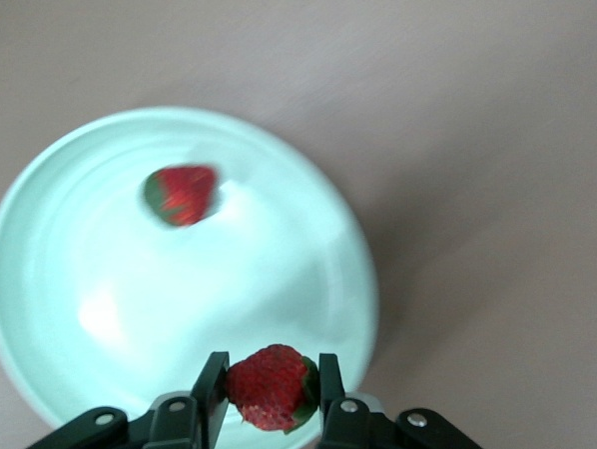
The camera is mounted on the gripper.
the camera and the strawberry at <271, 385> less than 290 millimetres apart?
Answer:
yes
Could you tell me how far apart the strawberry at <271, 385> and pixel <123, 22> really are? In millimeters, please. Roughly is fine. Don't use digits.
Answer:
one hundred eighty-five millimetres
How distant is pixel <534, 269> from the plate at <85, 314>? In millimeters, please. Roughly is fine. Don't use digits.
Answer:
two hundred forty-eight millimetres
